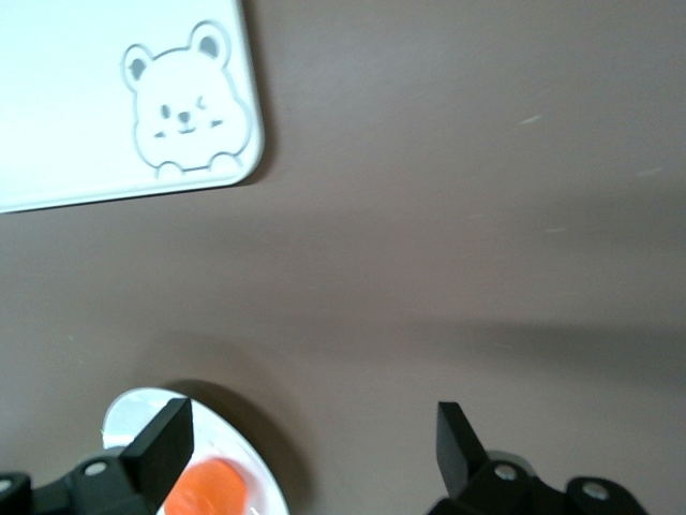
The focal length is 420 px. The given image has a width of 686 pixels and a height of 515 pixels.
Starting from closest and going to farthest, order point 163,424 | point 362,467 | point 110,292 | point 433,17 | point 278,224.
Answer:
point 163,424 → point 433,17 → point 278,224 → point 362,467 → point 110,292

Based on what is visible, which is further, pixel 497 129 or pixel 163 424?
pixel 497 129

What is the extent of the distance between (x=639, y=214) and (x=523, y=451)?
0.572ft

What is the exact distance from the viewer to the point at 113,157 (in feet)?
1.162

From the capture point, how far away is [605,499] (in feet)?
0.302

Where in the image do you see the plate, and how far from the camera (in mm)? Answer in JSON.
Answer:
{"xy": [255, 472], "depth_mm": 385}

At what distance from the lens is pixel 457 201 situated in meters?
0.256

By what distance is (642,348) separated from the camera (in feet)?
0.784

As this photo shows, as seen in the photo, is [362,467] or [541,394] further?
[362,467]

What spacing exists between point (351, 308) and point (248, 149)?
13.8 centimetres

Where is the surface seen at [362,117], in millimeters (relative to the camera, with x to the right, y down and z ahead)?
(11, -90, 264)

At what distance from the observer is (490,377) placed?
11.06 inches

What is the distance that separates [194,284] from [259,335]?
0.074m

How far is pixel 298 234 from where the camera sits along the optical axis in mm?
308

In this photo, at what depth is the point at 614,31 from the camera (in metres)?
0.203

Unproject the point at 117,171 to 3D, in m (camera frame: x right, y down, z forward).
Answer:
(-0.198, -0.076, 0.356)

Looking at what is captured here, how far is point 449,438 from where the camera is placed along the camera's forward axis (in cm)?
12.9

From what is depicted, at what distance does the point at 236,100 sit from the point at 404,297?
7.18 inches
